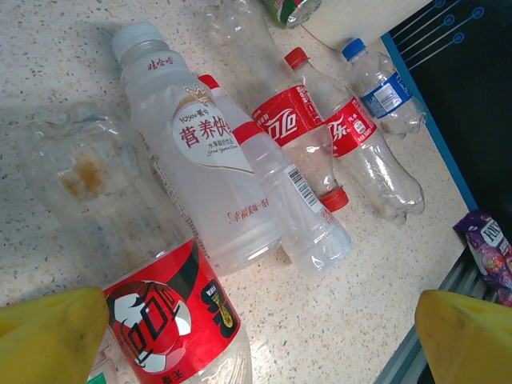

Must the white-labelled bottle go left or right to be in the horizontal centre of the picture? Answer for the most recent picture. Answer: right
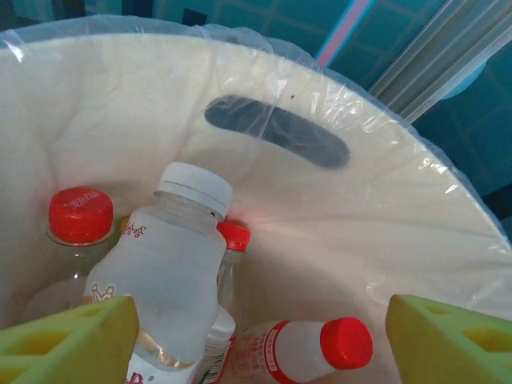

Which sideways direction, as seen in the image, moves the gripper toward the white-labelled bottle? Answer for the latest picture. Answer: left
